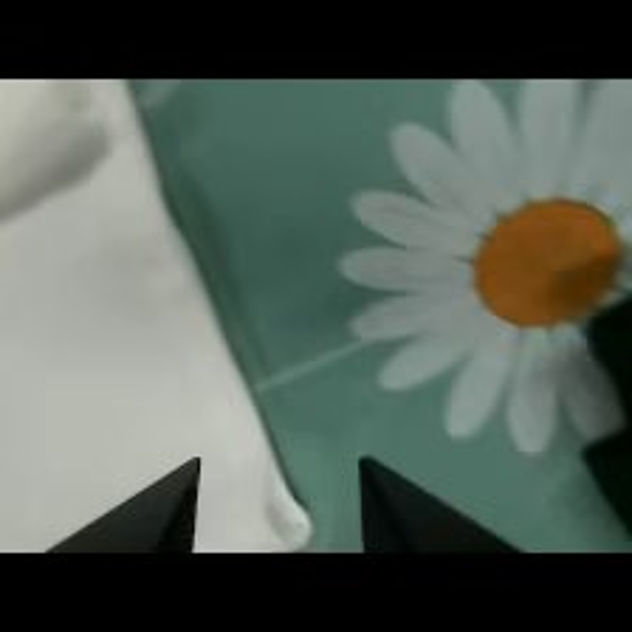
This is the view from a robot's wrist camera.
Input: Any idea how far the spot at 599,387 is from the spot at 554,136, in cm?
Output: 7.6
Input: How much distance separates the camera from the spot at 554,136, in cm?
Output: 18.1
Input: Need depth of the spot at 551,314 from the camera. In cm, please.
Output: 19.6
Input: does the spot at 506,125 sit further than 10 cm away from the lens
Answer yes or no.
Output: Yes
